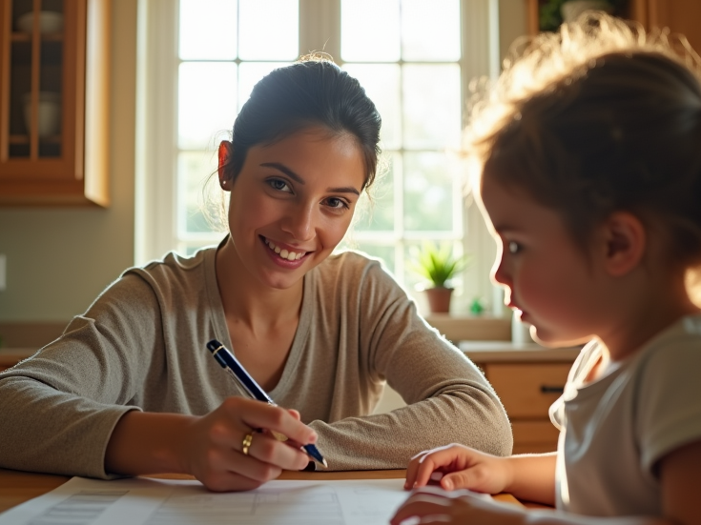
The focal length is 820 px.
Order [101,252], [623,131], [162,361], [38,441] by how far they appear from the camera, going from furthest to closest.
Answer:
[101,252], [162,361], [38,441], [623,131]

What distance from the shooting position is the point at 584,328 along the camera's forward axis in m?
0.69

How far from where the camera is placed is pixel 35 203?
310 centimetres

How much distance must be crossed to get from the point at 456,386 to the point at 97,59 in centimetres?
238

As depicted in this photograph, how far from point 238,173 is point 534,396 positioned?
1.43m

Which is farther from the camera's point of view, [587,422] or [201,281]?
[201,281]

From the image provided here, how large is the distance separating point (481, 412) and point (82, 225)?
8.04 ft

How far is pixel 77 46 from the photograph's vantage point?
294cm

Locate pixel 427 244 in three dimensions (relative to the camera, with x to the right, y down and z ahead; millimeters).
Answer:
(318, -74, 3368)

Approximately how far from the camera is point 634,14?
9.57ft

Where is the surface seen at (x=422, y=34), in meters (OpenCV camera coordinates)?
(0.30, -0.95, 3.44)

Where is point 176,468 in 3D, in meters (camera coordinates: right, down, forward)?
(-0.18, 0.22, 0.86)

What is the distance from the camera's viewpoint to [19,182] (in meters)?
2.90

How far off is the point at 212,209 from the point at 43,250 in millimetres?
1649

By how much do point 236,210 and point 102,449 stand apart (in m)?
0.57

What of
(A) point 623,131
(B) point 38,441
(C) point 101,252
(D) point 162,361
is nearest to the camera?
(A) point 623,131

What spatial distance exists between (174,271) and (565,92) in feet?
2.87

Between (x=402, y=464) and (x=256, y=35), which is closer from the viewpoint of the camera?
(x=402, y=464)

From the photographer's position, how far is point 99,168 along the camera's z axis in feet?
10.1

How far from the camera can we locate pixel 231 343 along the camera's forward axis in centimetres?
137

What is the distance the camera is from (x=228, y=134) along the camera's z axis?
63.3 inches

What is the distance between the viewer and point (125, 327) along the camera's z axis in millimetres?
1250

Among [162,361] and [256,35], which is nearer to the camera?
[162,361]
